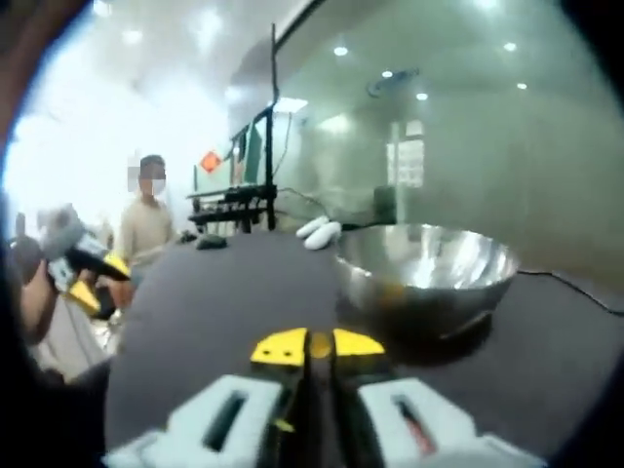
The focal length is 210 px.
Q1. Let me know the depth of pixel (179,122). Answer in m.
A1. 2.71 m.

Q2. Does pixel (197,92) or pixel (324,129) sit farther from the camera?
A2. Pixel (197,92).

Q3. What is the distance between the camera and pixel (190,102)? Answer in m.
A3. 2.64 m.

Q4. Would you say pixel (309,202) is behind pixel (349,331), depth-wise, from the camera's view? True or false?
A4. True.

Q5. What is the distance between the camera and pixel (205,181)? Answer in m.
A5. 3.29 m.

